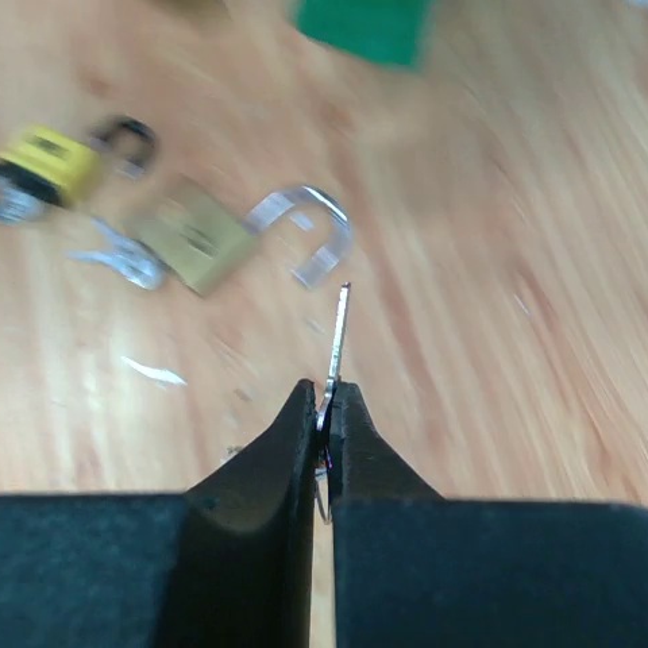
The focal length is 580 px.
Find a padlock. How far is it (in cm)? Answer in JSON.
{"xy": [43, 172], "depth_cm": 34.6}
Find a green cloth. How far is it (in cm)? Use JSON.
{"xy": [374, 27], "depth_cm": 26.7}
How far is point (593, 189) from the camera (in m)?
0.431
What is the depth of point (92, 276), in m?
0.360
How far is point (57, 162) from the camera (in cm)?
35.1
